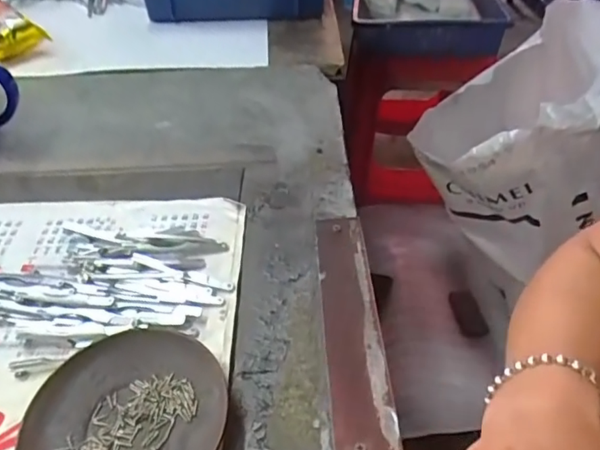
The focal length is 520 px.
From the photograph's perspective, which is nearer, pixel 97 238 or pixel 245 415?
pixel 245 415

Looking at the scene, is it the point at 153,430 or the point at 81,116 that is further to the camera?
the point at 81,116

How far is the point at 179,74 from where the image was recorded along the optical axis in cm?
65.5

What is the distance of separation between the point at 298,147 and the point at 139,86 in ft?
0.79

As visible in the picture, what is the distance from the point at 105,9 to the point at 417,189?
0.81 metres

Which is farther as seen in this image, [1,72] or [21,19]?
[21,19]

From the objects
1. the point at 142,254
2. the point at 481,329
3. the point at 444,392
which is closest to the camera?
the point at 142,254

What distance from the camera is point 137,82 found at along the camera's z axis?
640 mm

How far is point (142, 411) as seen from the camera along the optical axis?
0.31 metres

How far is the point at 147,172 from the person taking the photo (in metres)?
0.51

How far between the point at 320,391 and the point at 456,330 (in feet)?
2.47

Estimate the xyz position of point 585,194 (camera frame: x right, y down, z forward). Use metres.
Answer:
(0.432, -0.046, 0.795)

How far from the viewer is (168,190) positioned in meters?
0.49

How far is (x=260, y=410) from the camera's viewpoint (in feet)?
1.05

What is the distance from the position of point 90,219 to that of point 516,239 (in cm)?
69.9

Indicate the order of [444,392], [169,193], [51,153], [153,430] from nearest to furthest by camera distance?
[153,430] < [169,193] < [51,153] < [444,392]

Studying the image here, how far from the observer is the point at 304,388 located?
330 mm

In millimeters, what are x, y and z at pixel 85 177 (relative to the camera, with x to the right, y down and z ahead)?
(-209, -46, 508)

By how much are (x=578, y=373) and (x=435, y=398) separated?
684 mm

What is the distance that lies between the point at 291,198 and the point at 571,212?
21.77 inches

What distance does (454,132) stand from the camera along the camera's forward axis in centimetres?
89.0

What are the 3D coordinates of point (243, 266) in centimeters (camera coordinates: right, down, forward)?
(-4.3, 3.2, 40.4)

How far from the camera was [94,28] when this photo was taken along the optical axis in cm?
86.3
